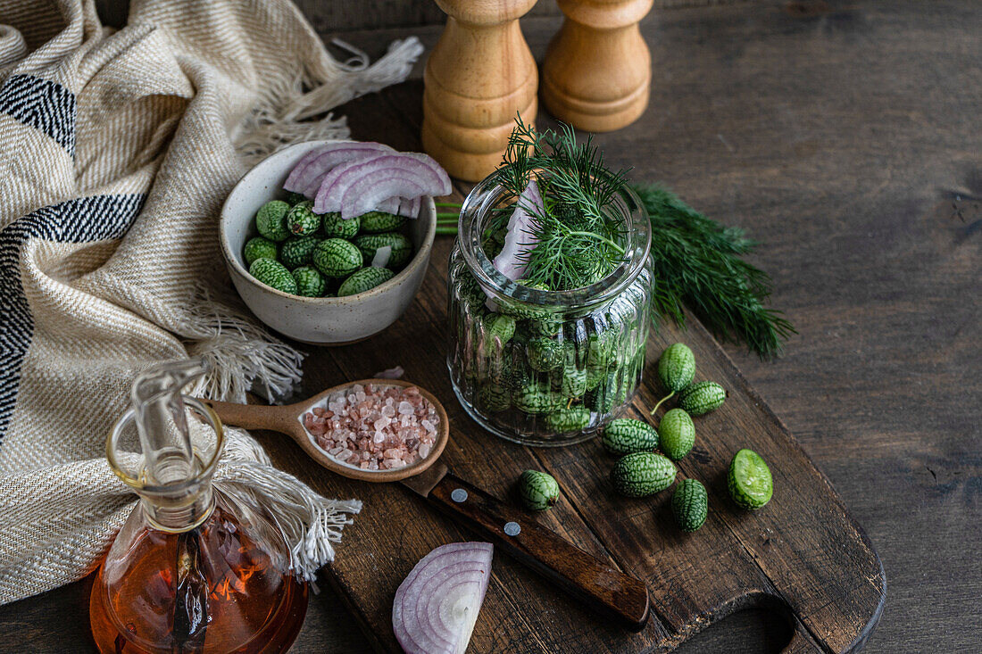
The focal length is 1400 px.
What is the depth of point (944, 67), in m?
0.865
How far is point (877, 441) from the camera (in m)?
0.690
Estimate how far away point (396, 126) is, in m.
0.797
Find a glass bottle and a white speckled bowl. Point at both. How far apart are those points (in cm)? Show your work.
Glass bottle: pixel (187, 539), depth: about 58.1 cm
White speckled bowl: pixel (315, 310), depth: about 65.7 cm
Gap in the image plane: about 10.5 cm
Depth gap = 65.7 - 58.1 = 7.6 cm
Total distance = sqrt(gap in the image plane^2 + depth gap^2) = sqrt(10.5^2 + 7.6^2) = 13.0 cm
